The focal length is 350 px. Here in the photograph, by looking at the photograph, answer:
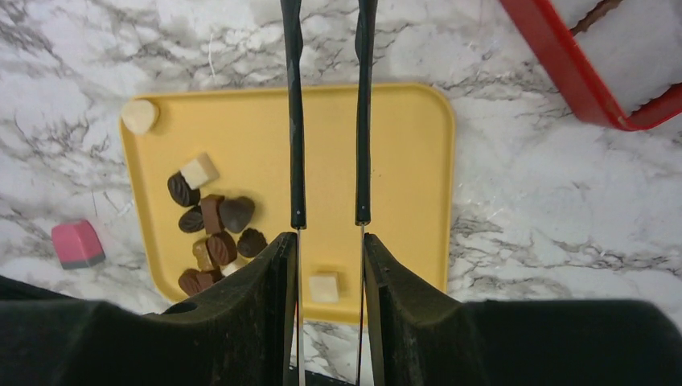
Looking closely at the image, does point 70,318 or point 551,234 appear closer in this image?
point 70,318

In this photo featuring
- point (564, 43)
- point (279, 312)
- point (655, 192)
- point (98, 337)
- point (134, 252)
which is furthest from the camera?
point (134, 252)

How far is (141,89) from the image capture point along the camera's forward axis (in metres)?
0.33

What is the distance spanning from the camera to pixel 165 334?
43mm

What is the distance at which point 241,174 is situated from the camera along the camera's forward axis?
1.075ft

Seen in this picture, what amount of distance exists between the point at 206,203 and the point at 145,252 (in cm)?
10.5

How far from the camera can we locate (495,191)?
11.20 inches

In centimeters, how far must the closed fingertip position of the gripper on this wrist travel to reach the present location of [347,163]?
15.9

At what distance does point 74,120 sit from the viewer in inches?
14.05

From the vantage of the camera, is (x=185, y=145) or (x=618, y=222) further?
(x=185, y=145)

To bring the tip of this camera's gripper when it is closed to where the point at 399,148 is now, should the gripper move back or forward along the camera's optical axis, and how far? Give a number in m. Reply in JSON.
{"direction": "forward", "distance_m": 0.139}

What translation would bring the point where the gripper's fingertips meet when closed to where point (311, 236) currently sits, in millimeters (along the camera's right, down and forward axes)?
(-24, 21, 181)

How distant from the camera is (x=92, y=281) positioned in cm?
41.9

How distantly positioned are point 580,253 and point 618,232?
0.103ft

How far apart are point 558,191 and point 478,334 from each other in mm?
290

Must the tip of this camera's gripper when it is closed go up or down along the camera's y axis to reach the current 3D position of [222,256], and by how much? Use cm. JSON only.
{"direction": "down", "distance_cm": 4.2}

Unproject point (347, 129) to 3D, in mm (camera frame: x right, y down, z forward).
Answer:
(3, -54, 293)

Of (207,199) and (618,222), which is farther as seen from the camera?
(207,199)

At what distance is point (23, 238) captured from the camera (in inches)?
16.67

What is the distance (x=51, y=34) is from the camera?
1.096 ft

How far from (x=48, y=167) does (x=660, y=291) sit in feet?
1.97

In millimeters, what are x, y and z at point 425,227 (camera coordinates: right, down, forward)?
(71, 28, 302)

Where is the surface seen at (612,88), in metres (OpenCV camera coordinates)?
(0.189, -0.075, 0.241)

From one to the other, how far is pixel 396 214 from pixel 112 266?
338 millimetres

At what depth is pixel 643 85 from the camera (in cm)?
23.6

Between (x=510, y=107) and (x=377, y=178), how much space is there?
116 mm

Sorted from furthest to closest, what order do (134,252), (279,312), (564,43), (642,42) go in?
(134,252)
(642,42)
(564,43)
(279,312)
